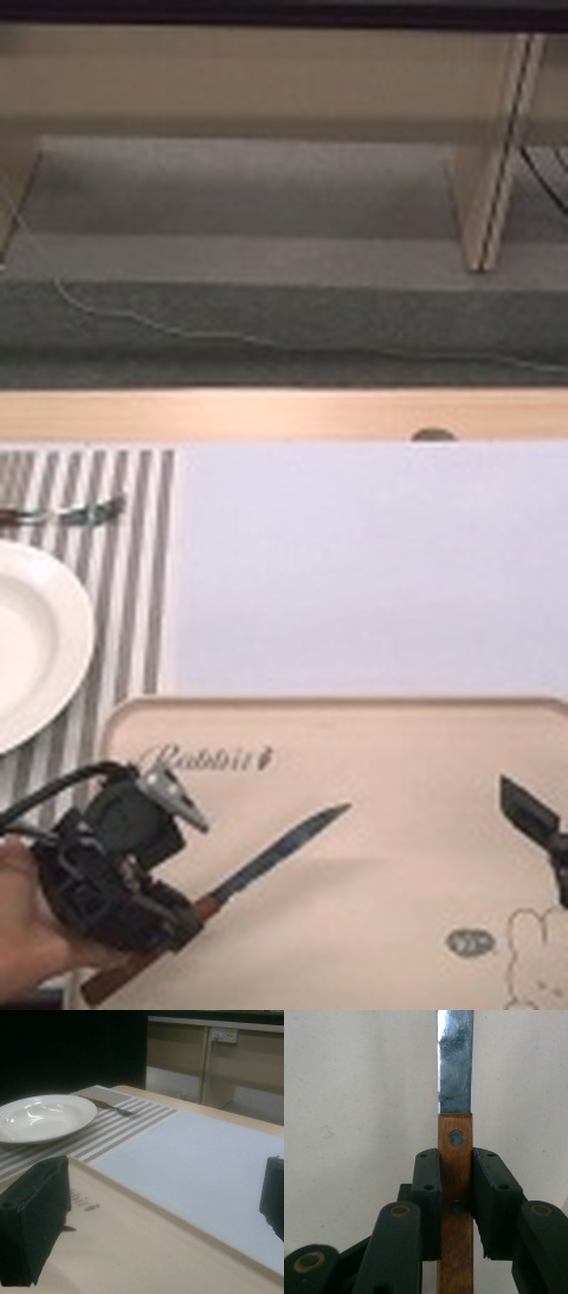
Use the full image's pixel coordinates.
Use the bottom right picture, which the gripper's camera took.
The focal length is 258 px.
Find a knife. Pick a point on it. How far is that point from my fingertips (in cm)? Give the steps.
Where the fingertips would meet: pixel (456, 1169), depth ≈ 11.4 cm
Knife: pixel (456, 1099), depth ≈ 9.3 cm
Ahead = object depth − fingertip depth = 9.3 − 11.4 = -2.1 cm
Right of the fingertips ≈ -0.2 cm
Down from the fingertips ≈ -2.7 cm
Distance = √(ahead² + right² + down²) = √((-2.1)² + (-0.2)² + (-2.7)²) = 3.4 cm
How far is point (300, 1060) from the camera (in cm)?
12.3
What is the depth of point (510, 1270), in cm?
14.5
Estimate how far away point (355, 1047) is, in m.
0.129
